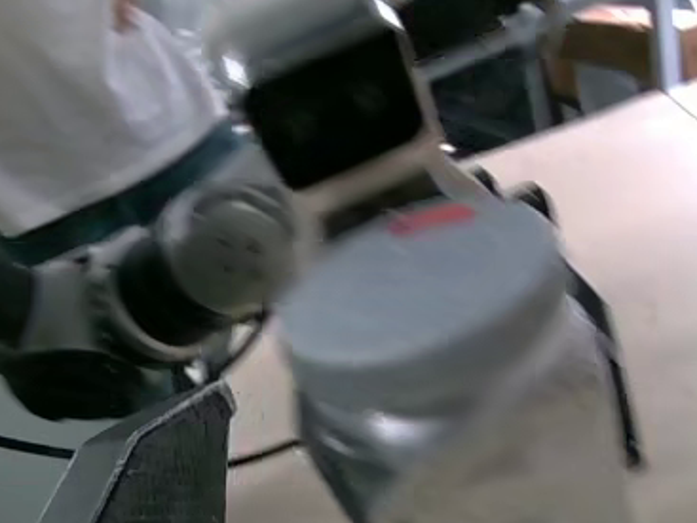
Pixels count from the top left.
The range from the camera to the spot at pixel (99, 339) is 342mm.
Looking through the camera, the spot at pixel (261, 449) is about 369mm away.
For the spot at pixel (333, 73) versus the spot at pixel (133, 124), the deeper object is the spot at pixel (133, 124).
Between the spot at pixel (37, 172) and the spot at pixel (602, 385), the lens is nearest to the spot at pixel (602, 385).
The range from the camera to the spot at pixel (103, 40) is 1096mm.
